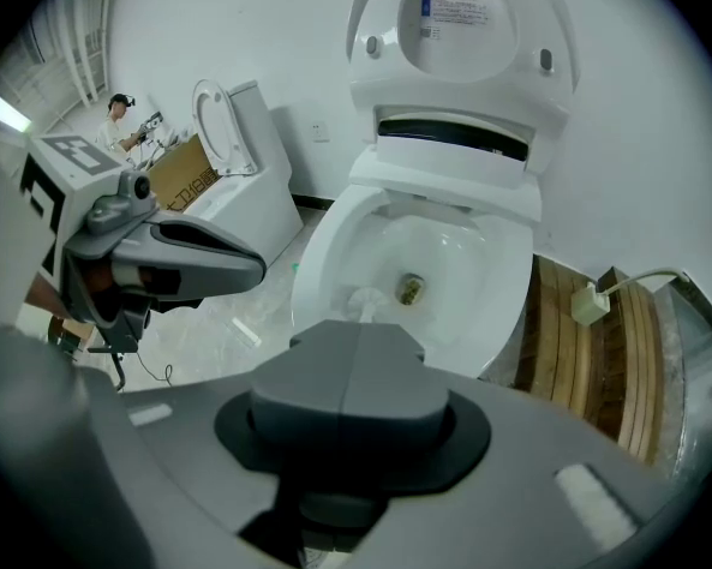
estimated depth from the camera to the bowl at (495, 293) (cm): 23.8
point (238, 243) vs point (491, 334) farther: point (491, 334)
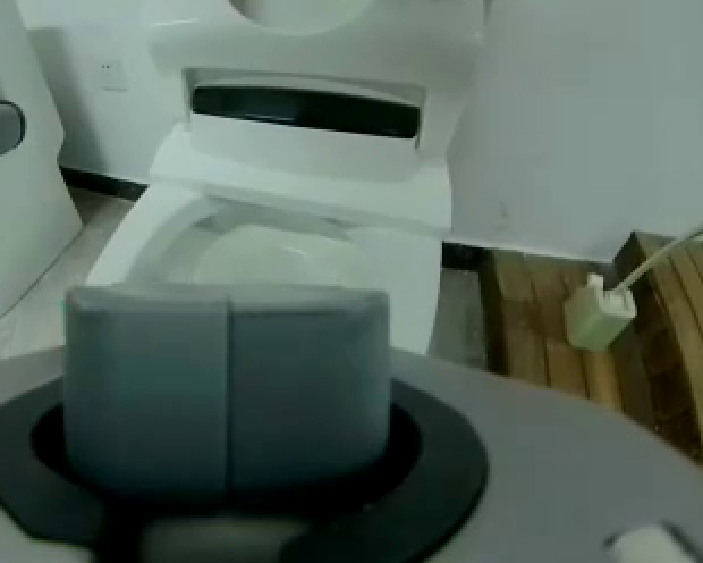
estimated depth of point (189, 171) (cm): 40.3
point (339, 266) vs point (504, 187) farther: point (504, 187)
